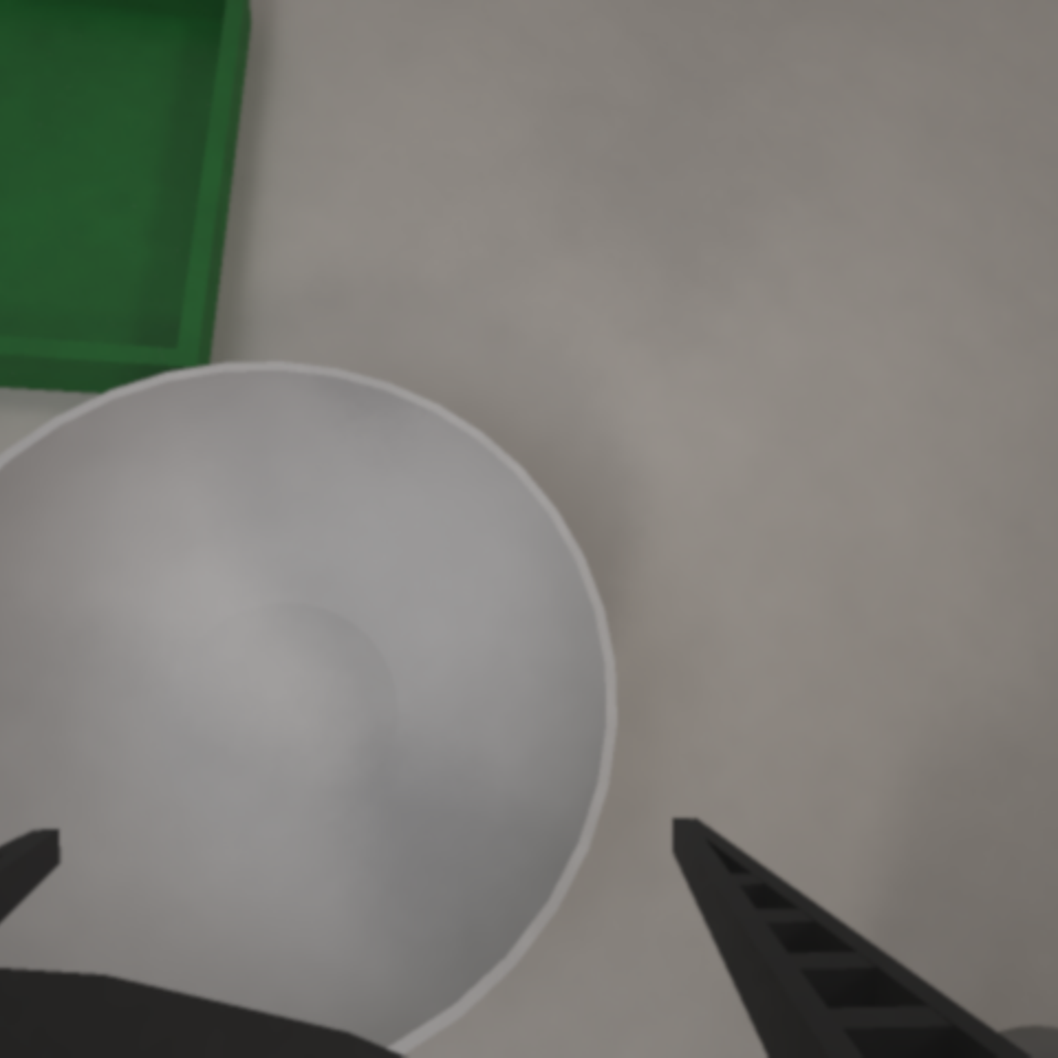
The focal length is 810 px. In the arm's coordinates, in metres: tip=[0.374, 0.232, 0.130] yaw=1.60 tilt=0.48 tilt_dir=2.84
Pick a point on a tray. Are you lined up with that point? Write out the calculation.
Tray: at (9, 188)
Spot straight below the gripper: (352, 854)
Gap right in the image ≈ -0.152 m
Gap up in the image ≈ 0.257 m
Image right, in the arm's axes = (cos(yaw), sin(yaw)) = (cos(1.60), sin(1.60)) = (-0.029, 1.000)
Image up, in the arm's axes = (-sin(yaw), cos(yaw)) = (-1.000, -0.029)
Move = gap right × image right + gap up × image up = -0.152 × (-0.029, 1.000) + 0.257 × (-1.000, -0.029) = (-0.253, -0.159) m
Target = tip + move = (0.374, 0.232) + (-0.253, -0.159) = (0.121, 0.073) m
Length of the move = √((-0.253)² + (-0.159)²) = 0.299 m
Lined up (within 0.02 m)? 0.299 ≥ 0.02, so no
